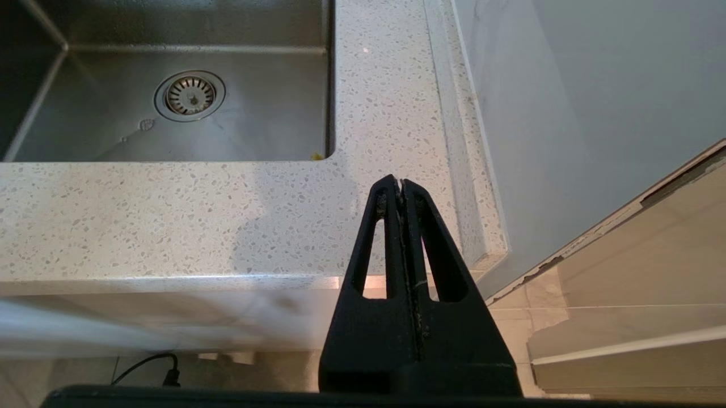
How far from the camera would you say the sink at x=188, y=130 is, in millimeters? approximately 572 millimeters
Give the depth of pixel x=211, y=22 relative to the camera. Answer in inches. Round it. approximately 23 inches
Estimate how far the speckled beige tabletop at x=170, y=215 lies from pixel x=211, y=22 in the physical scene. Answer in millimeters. approximately 426 millimeters
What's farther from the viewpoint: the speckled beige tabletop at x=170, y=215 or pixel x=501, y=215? the speckled beige tabletop at x=170, y=215
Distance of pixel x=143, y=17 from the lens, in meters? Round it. approximately 0.58 meters
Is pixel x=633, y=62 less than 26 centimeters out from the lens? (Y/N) Y
